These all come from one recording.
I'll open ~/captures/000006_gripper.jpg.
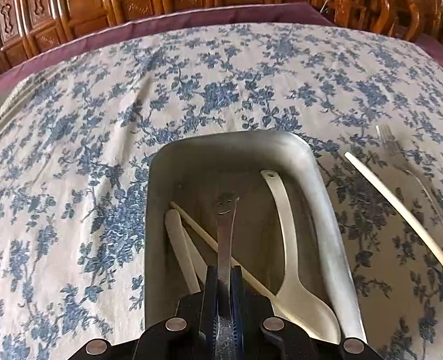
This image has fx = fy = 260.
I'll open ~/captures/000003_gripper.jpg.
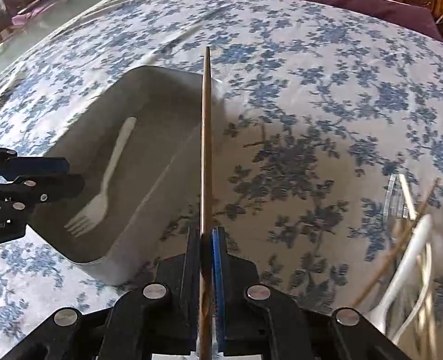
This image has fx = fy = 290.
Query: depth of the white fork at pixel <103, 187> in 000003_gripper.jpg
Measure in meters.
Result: 0.257
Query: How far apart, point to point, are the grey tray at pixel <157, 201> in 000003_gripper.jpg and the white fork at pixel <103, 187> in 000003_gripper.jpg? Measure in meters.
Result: 0.086
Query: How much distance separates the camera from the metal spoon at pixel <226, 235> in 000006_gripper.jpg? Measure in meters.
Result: 0.134
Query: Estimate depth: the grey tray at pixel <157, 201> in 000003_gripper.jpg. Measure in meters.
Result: 0.203
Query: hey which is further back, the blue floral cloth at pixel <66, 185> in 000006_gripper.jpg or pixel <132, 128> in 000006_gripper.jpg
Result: pixel <132, 128> in 000006_gripper.jpg
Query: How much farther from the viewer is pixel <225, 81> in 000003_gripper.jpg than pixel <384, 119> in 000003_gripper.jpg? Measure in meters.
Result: 0.054
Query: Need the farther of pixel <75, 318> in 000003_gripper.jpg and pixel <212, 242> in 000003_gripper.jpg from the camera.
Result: pixel <212, 242> in 000003_gripper.jpg
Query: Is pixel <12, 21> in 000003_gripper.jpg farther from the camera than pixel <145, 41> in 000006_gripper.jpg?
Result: Yes
